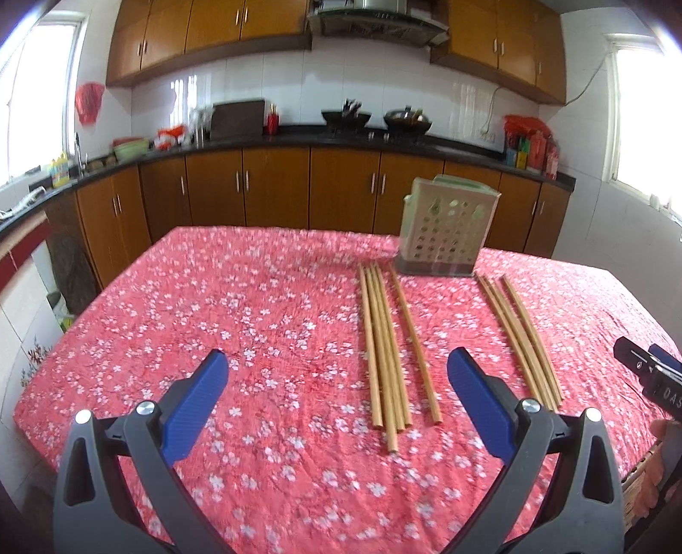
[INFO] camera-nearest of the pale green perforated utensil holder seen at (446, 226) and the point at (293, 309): point at (293, 309)
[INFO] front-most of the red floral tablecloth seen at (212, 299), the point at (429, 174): red floral tablecloth seen at (212, 299)
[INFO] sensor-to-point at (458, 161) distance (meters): 1.31
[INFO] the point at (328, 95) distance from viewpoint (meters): 1.56
